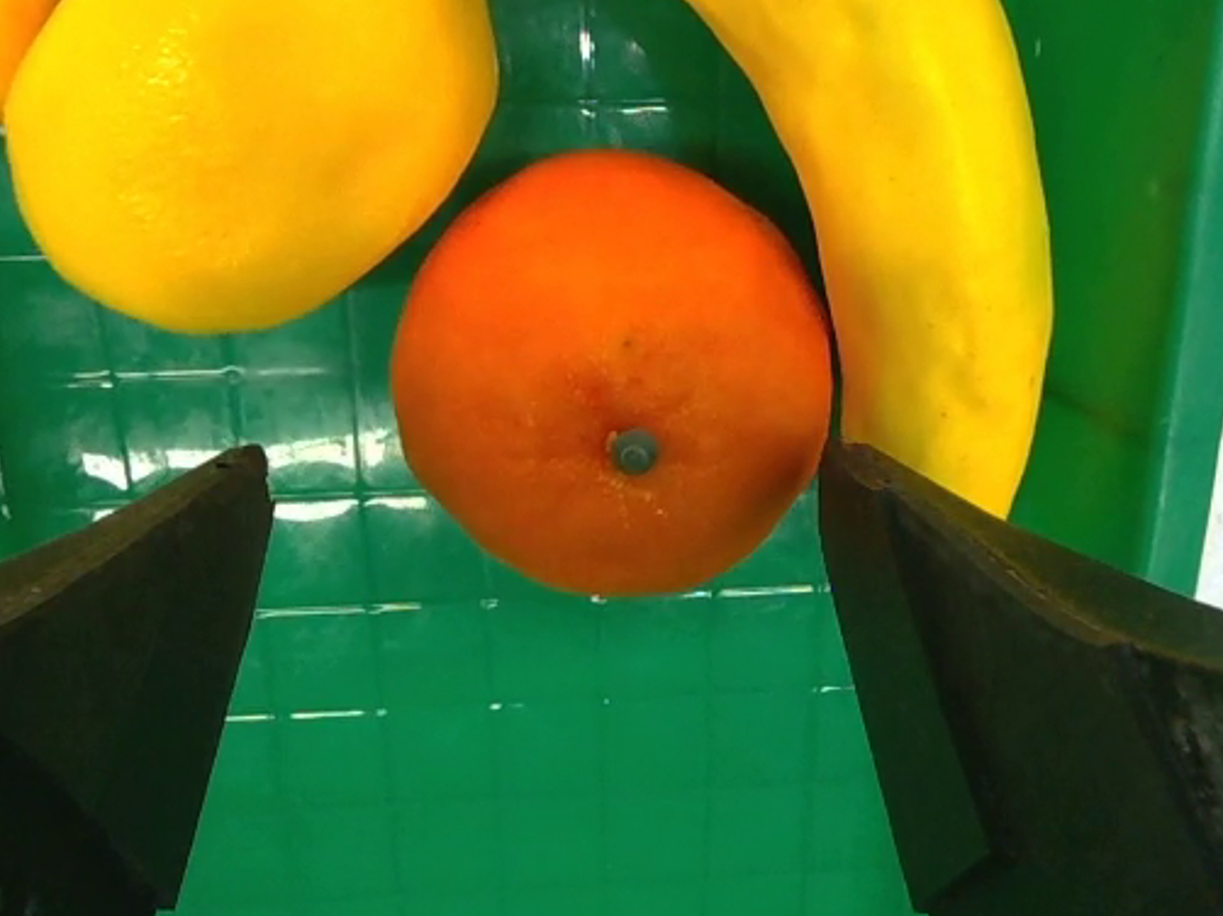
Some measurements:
Prompt: Would a block dropped immediately to the image-left of the yellow fruit at pixel 254,93 crowd the space between the yellow fruit at pixel 254,93 and the orange fruit at pixel 612,356?
Response: no

Prompt: Which side of the orange fruit at pixel 612,356, left or right in the camera view, faces away from the yellow fruit at pixel 254,93?
Response: right

